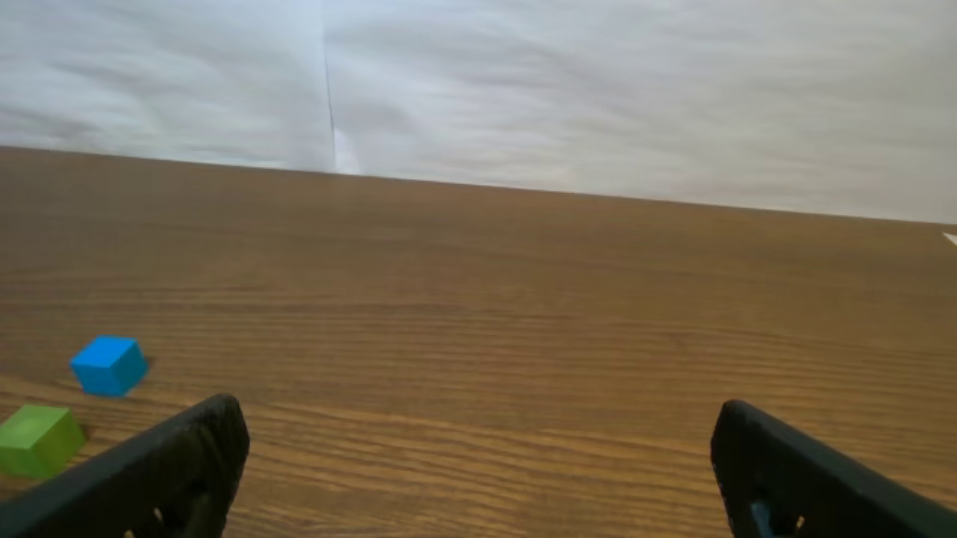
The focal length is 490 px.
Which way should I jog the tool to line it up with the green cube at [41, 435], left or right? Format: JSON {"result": "left"}
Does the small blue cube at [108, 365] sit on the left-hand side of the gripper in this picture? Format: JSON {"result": true}
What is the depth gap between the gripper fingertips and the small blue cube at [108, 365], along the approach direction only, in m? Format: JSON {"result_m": 0.164}
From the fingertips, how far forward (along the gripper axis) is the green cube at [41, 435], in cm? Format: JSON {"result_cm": 10.7}
